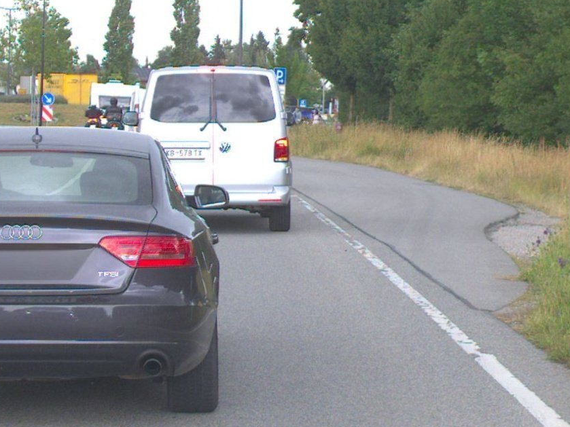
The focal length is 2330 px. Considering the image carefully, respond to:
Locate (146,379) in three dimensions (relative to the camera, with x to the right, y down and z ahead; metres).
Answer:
(-0.62, 0.74, 10.43)

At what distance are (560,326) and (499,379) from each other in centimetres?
277

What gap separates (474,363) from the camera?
14.0 meters

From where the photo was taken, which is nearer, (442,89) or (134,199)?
(134,199)

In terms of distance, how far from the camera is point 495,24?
68625 millimetres

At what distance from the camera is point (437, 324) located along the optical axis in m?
16.4

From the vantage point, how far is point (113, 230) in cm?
1045

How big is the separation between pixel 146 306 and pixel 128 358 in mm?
241

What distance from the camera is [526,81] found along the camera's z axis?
63.7 metres

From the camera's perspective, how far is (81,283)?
10355mm

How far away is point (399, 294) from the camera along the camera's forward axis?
747 inches

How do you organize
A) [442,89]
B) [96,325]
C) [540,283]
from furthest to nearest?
[442,89] > [540,283] > [96,325]

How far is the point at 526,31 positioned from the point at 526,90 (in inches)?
97.5

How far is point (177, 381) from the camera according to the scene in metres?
10.5

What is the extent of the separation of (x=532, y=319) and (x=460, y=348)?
230 cm

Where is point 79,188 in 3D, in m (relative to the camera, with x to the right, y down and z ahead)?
(-0.95, -0.12, 10.78)

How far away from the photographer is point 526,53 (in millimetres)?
64142

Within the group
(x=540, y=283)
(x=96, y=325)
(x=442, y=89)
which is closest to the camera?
(x=96, y=325)

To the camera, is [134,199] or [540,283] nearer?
[134,199]

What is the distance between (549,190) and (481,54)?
26430 mm

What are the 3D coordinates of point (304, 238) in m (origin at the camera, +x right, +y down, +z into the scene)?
(0.22, 0.28, 25.99)

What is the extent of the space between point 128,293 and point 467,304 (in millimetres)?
8066
